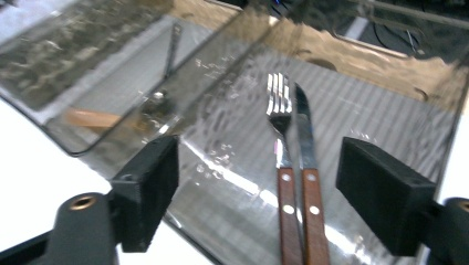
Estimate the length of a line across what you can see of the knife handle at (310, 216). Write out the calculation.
Physical size ≈ 1.5 cm
Opposite edges: (303, 217), (323, 216)
Apparent size = √((323 − 303)² + (217 − 216)²) = 20 px
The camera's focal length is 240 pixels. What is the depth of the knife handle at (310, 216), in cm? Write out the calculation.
Distance from the camera = focal length × physical size ÷ apparent size = 240 × 1.5 ÷ 20 = 18.0 cm
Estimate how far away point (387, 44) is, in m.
0.24
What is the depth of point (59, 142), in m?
0.16
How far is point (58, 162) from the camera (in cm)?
24.1
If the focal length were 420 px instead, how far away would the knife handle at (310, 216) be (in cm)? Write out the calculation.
Distance from the camera = focal length × physical size ÷ apparent size = 420 × 1.5 ÷ 20 = 31.5 cm
